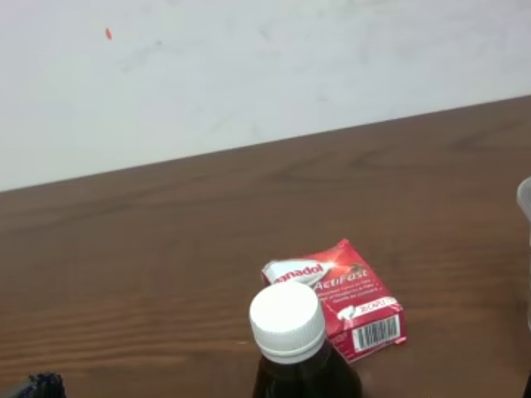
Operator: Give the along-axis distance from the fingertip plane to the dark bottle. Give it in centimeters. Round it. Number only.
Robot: 8
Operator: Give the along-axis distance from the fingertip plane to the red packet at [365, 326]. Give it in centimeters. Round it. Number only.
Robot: 16
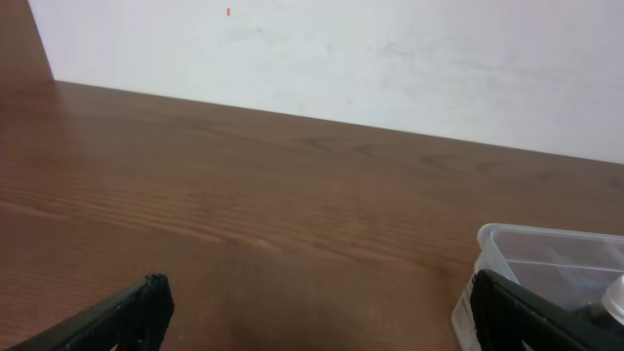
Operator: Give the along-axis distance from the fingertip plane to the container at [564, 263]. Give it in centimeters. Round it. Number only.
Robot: 13
